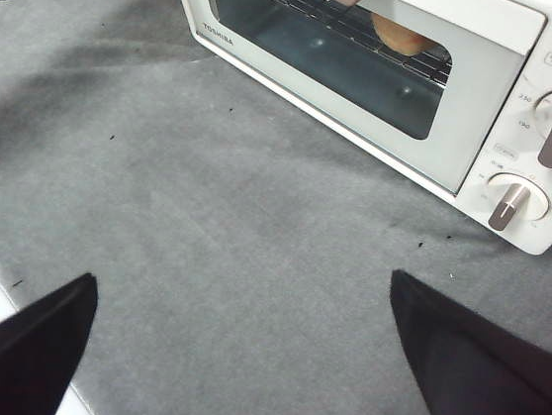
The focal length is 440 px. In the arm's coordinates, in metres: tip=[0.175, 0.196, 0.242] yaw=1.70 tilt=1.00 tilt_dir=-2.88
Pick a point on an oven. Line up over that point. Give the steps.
Oven: pixel (503, 13)
Spot straight below the gripper: (303, 411)
Offset right in the image ≈ 0.114 m
Offset up in the image ≈ 0.135 m
Image right, in the arm's axes = (cos(yaw), sin(yaw)) = (cos(1.70), sin(1.70)) = (-0.129, 0.992)
Image up, in the arm's axes = (-sin(yaw), cos(yaw)) = (-0.992, -0.129)
Move = offset right × image right + offset up × image up = 0.114 × (-0.129, 0.992) + 0.135 × (-0.992, -0.129) = (-0.149, 0.096) m
Target = tip + move = (0.175, 0.196) + (-0.149, 0.096) = (0.026, 0.292) m
Length of the move = √((-0.149)² + 0.096²) = 0.177 m
Already lined up (within 0.02 m)? 0.177 ≥ 0.02, so no
